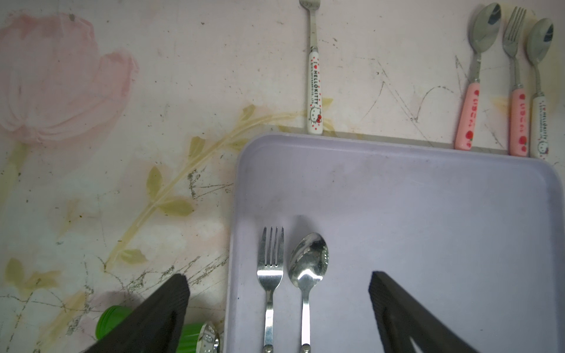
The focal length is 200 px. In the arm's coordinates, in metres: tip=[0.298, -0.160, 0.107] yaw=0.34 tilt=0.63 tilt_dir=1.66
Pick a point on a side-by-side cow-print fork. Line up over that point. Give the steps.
Side-by-side cow-print fork: pixel (271, 269)
Going straight down, the gripper lands at: (263, 246)
Error right in the image ≈ 0.008 m
Error up in the image ≈ -0.020 m
Image right, in the arm's axes = (cos(yaw), sin(yaw)) = (cos(0.34), sin(0.34)) = (0.943, 0.333)
Image up, in the arm's axes = (-sin(yaw), cos(yaw)) = (-0.333, 0.943)
Move = error right × image right + error up × image up = 0.008 × (0.943, 0.333) + (-0.020) × (-0.333, 0.943) = (0.014, -0.016) m
New position = tip + move = (0.298, -0.160) + (0.014, -0.016) = (0.312, -0.176) m
Distance to move = √(0.014² + (-0.016)²) = 0.021 m
Lined up before moving (within 0.02 m)? 0.021 ≥ 0.02, so no
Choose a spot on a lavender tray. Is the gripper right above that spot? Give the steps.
Lavender tray: pixel (427, 229)
Going straight down, the gripper lands at: (263, 246)
Error right in the image ≈ 0.177 m
Error up in the image ≈ 0.009 m
Image right, in the arm's axes = (cos(yaw), sin(yaw)) = (cos(0.34), sin(0.34)) = (0.943, 0.333)
Image up, in the arm's axes = (-sin(yaw), cos(yaw)) = (-0.333, 0.943)
Move = error right × image right + error up × image up = 0.177 × (0.943, 0.333) + 0.009 × (-0.333, 0.943) = (0.164, 0.067) m
New position = tip + move = (0.298, -0.160) + (0.164, 0.067) = (0.462, -0.093) m
Distance to move = √(0.164² + 0.067²) = 0.177 m
Lined up (within 0.02 m)? 0.177 ≥ 0.02, so no
